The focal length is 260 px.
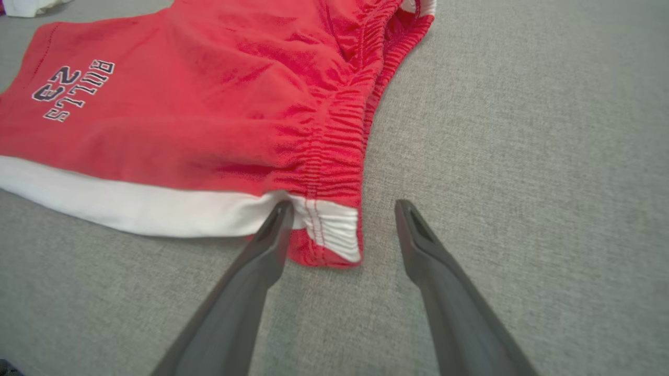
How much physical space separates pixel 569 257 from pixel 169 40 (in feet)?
0.884

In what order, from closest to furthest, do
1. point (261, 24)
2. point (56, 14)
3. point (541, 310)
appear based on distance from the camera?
1. point (541, 310)
2. point (261, 24)
3. point (56, 14)

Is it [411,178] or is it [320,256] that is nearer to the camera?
[320,256]

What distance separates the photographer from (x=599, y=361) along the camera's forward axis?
0.281 feet

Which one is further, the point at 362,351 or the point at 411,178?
the point at 411,178

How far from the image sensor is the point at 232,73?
144 mm

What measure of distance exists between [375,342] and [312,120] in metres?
0.088

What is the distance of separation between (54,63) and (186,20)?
0.118 m

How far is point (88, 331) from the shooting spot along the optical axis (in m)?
0.110

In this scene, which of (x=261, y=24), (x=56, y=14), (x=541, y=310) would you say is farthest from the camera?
(x=56, y=14)

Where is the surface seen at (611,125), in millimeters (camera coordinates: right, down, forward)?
(152, -34, 135)

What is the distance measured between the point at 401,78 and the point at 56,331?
0.740ft

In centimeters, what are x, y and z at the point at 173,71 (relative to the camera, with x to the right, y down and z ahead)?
(-10.6, -7.6, 16.5)

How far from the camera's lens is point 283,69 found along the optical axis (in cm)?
12.1

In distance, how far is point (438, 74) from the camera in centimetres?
16.0

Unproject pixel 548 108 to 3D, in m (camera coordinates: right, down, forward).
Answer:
(0.121, -0.044, 0.142)

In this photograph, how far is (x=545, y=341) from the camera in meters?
0.090

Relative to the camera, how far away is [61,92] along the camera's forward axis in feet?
0.570

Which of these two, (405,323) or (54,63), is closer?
(405,323)

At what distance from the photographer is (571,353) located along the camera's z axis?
8.8 cm

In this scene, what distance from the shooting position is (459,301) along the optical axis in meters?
0.064

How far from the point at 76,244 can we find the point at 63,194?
0.101 feet

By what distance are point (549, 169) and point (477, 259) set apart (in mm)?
62
